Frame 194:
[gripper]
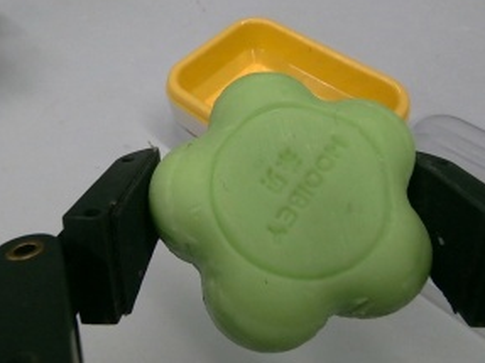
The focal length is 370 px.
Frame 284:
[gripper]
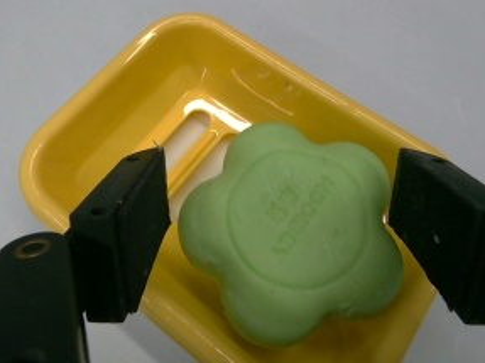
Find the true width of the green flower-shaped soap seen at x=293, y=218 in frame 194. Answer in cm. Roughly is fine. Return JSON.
{"answer_cm": 6}
